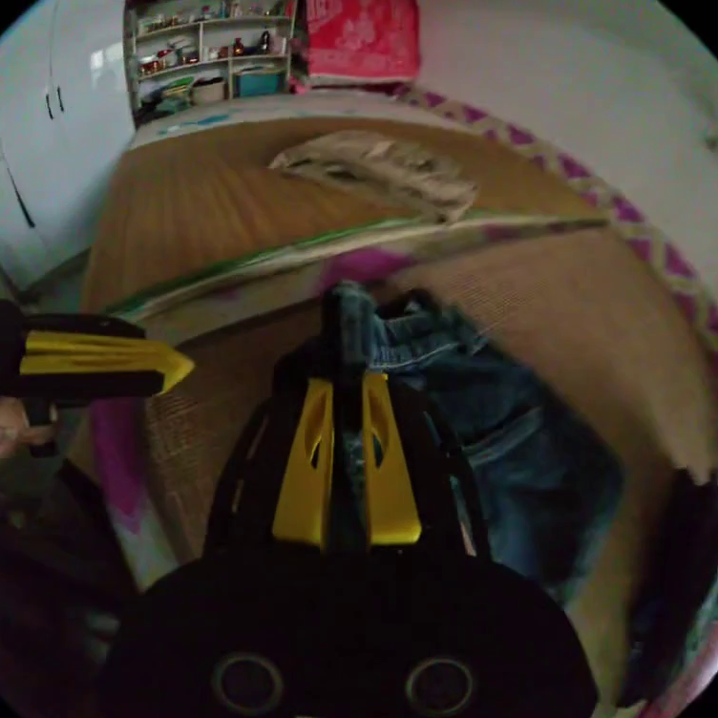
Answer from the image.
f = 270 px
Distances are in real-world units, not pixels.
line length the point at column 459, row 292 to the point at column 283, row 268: 0.317 metres.
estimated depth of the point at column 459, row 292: 0.465 metres.
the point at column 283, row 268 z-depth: 0.452 metres.
